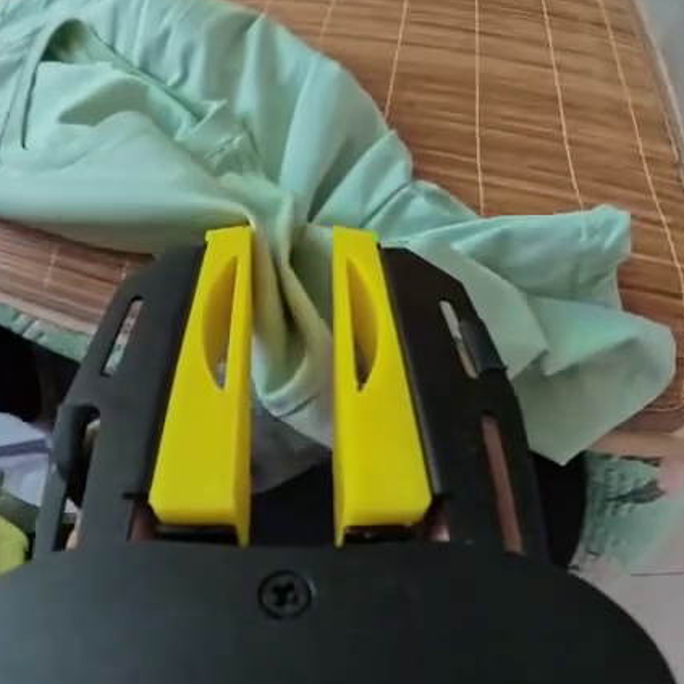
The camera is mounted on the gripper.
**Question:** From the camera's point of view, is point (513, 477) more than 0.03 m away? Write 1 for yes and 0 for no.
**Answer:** 1

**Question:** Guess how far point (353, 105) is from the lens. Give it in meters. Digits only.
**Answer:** 0.257

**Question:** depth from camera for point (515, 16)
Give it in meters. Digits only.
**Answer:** 0.350

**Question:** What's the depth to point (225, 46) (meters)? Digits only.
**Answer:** 0.273

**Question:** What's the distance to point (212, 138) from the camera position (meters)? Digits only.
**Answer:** 0.260

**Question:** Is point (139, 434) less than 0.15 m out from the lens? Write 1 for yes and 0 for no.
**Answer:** 1

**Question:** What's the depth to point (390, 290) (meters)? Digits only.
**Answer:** 0.099

